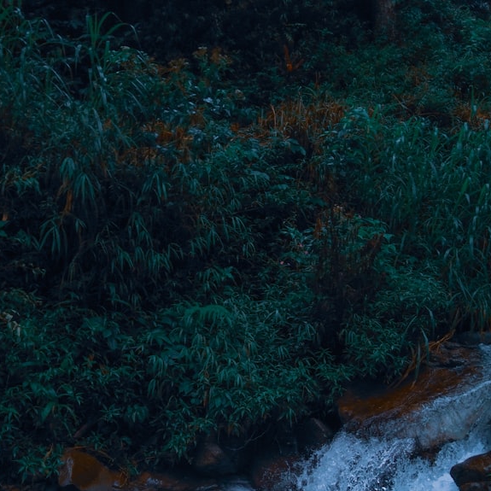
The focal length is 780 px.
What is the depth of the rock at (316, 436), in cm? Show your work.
Endpoints: (295, 434), (333, 434)
Real span ≈ 26.2 cm
Span in the image = 333 - 295 = 38 px
Distance = focal length · real span / span in the image = 780 · 26.2 / 38 = 537.8 cm
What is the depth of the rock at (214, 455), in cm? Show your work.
Endpoints: (191, 463), (236, 463)
Real span ≈ 30.3 cm
Span in the image = 236 - 191 = 45 px
Distance = focal length · real span / span in the image = 780 · 30.3 / 45 = 525.2 cm
